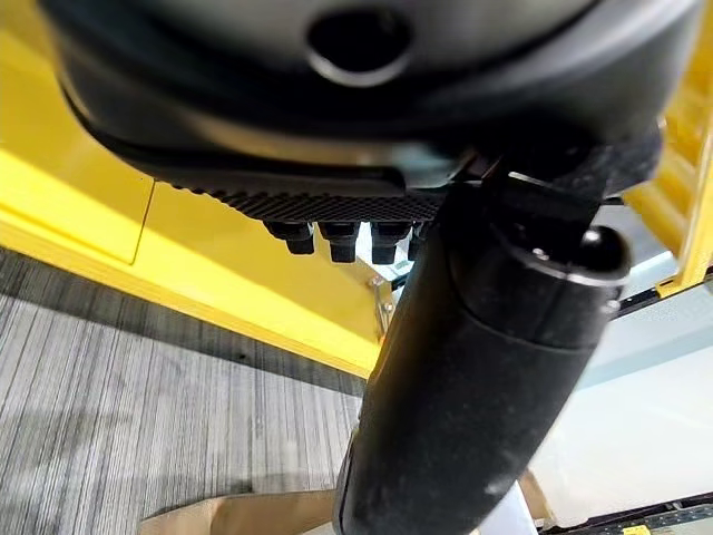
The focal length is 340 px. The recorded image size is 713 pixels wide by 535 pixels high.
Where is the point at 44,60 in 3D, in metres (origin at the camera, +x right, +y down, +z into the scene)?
(-0.466, -0.312, 0.463)

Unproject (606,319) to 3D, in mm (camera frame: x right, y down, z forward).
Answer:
(45, 7, 65)

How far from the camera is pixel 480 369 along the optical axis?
0.229 feet

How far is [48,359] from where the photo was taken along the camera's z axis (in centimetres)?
46.2

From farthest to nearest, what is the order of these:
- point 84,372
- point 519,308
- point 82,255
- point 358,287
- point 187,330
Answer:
point 358,287 → point 187,330 → point 84,372 → point 82,255 → point 519,308

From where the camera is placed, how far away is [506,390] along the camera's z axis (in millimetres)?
70

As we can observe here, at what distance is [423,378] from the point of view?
76mm

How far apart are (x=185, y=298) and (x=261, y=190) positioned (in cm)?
50.3

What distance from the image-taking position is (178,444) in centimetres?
55.4

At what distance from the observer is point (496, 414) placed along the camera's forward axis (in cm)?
7.3

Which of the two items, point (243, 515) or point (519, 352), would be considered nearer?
point (519, 352)

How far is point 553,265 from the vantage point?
0.060 metres

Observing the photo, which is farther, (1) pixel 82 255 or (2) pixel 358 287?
(2) pixel 358 287

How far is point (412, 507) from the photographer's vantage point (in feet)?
0.286

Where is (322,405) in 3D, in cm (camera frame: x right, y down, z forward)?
(-13.6, 33.3, 90.9)

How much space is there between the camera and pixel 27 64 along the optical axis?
1.444 feet

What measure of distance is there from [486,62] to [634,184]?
36mm

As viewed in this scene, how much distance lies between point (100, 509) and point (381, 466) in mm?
555

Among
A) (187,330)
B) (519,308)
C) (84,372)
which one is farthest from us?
(187,330)

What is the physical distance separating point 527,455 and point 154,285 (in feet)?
1.706

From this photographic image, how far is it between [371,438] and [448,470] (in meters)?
0.021

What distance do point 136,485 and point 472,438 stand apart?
59.8 cm

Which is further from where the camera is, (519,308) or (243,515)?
(243,515)
